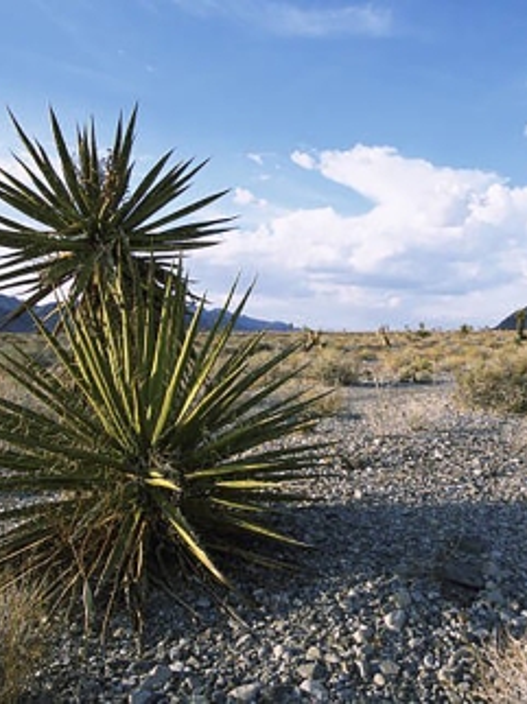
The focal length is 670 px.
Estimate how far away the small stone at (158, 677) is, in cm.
342.0
